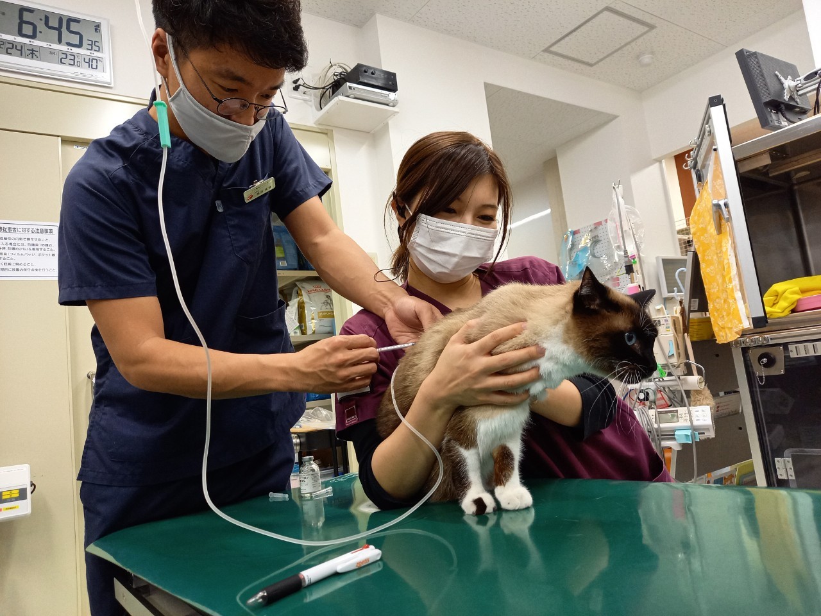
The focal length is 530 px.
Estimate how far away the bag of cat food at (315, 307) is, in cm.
332.4
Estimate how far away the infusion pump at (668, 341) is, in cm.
290.2
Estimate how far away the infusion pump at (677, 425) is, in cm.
242.2
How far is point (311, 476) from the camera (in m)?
1.41
